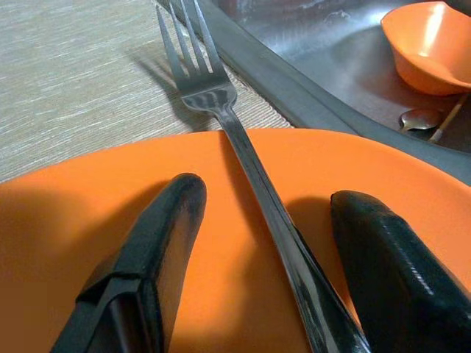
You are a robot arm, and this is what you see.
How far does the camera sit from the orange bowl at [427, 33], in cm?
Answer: 44.1 centimeters
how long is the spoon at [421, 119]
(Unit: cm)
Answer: 4.9 centimeters
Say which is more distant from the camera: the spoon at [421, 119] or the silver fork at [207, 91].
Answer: The spoon
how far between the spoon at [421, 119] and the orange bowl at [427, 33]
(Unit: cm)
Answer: 16.4 centimeters
